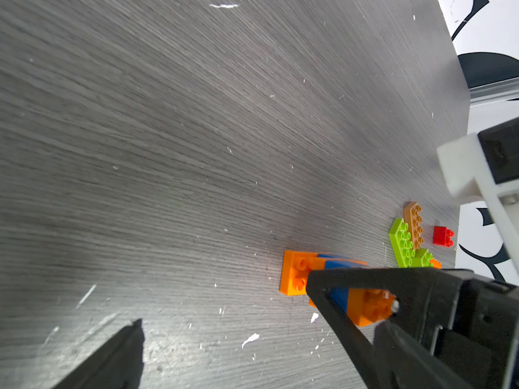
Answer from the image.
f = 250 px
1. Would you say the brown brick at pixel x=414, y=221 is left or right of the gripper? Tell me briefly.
Right, no doubt.
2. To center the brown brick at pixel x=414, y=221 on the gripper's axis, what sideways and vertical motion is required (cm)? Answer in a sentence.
Move the gripper 24.0 cm right and 10.4 cm down.
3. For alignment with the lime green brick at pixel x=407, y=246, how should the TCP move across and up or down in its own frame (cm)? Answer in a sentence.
Go 21.9 cm right and 12.3 cm down.
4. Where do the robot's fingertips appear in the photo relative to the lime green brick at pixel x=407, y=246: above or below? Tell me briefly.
In the photo, the robot's fingertips are below the lime green brick at pixel x=407, y=246.
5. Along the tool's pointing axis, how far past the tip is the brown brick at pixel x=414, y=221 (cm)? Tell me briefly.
About 25.4 cm.
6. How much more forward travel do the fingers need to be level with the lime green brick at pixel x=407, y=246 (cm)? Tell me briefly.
22.3 cm forward.
